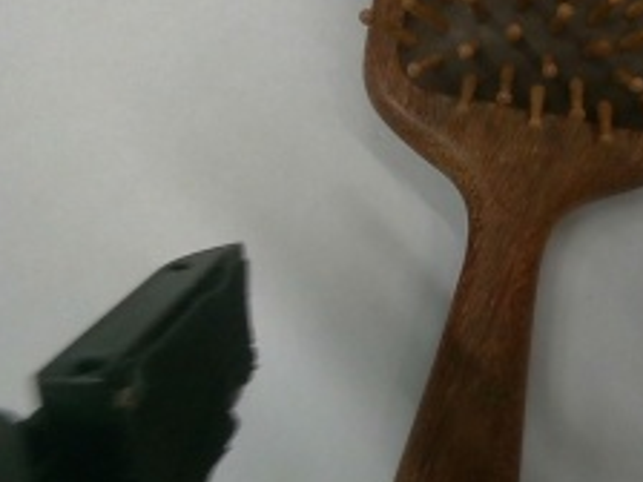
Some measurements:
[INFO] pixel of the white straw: No white straw in this image.
[INFO] pixel of the handle: (469, 377)
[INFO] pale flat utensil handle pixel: No pale flat utensil handle in this image.
[INFO] viewer distance to the spot at pixel (555, 259): 14.3 cm.
[INFO] estimated 3D distance, the spot at pixel (386, 41) to the spot at pixel (495, 7): 2.5 cm.
